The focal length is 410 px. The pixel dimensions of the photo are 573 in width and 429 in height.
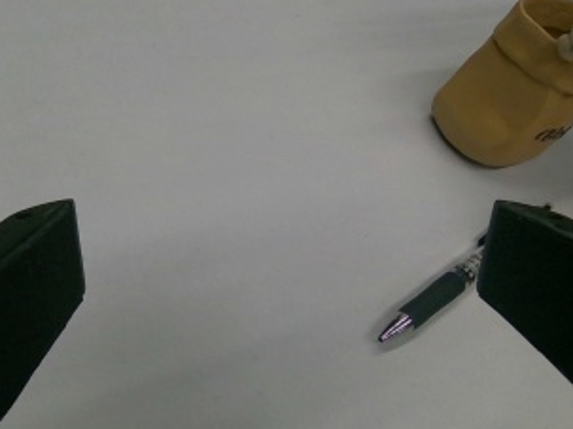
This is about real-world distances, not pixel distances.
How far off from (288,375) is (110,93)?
174 millimetres

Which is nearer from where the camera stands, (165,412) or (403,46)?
(165,412)

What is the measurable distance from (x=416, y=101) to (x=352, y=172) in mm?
93

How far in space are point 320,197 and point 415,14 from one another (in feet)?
0.761

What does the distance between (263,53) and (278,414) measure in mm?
220

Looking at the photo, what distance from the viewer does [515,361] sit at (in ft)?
0.644

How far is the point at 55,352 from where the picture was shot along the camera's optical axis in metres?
0.144

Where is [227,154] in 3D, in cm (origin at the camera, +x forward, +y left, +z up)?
(21.9, 3.2, 3.3)

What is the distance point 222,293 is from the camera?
6.88 inches

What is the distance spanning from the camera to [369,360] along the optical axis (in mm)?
177

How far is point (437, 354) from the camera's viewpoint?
187 millimetres

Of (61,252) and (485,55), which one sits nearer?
(61,252)

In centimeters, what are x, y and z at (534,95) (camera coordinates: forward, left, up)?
(22.5, -13.0, 6.3)

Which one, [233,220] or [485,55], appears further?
[485,55]

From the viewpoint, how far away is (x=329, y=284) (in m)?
0.192

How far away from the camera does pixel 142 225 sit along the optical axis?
0.182m

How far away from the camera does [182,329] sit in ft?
0.531
